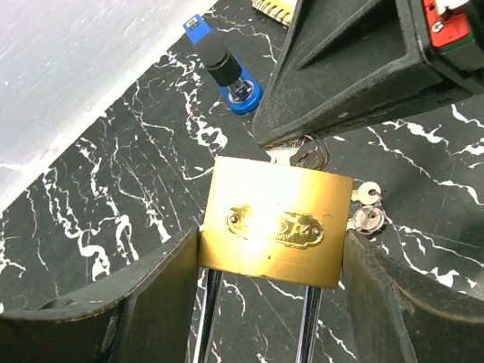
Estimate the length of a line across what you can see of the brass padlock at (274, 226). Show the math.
True size ≈ 4.6 cm
Edge pixels: (266, 277), (285, 166)
Size in the image = √((285 − 266)² + (277 − 166)²) = 113 px
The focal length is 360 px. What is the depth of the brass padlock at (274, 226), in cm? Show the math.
Depth = focal length × true size / size in the image = 360 × 4.6 / 113 = 14.7 cm
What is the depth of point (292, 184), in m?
0.148
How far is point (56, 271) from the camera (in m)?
0.376
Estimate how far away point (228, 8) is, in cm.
44.9
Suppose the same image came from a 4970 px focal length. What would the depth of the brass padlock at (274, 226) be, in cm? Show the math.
Depth = focal length × true size / size in the image = 4970 × 4.6 / 113 = 202.3 cm
